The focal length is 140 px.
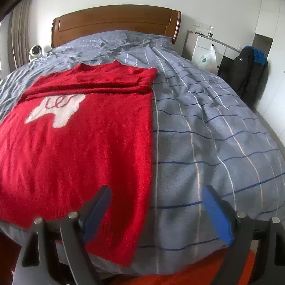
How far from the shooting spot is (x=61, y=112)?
0.20 metres

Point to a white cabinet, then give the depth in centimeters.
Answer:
(206, 50), 120.3 centimeters

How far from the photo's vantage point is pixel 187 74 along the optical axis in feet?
1.24

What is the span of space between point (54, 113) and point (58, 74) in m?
0.29

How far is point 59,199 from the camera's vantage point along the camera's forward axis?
11.6cm

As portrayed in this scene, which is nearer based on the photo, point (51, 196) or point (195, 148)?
point (51, 196)

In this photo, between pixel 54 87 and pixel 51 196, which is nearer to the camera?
pixel 51 196

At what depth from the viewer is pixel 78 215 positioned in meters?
0.07

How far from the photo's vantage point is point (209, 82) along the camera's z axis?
0.36 meters

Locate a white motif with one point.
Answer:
(55,107)

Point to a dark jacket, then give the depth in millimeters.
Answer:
(250, 70), 1123 millimeters

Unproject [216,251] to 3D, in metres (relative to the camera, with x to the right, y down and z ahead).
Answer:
(0.090, 0.139, 0.109)

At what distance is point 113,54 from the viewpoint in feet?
1.99

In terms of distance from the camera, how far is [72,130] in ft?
0.56

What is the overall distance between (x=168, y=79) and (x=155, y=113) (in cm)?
20.1

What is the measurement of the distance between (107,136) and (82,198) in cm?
8.1

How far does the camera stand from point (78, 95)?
0.24 m

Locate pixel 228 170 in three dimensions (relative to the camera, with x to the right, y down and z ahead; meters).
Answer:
(0.110, 0.034, 0.145)

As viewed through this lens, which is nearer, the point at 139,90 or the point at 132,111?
the point at 132,111

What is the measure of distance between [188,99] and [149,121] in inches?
5.69
